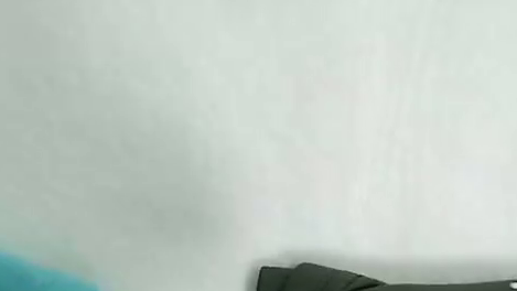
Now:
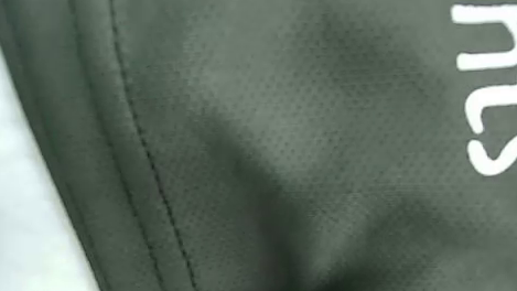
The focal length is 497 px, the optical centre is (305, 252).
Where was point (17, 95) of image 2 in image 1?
out of view
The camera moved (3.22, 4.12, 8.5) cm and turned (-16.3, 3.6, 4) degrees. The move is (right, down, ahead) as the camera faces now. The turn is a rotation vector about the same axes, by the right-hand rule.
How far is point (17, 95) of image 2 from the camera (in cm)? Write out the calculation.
Match in image 1: out of view, so can't triangulate
Depth by eye ≈ 9.7 cm
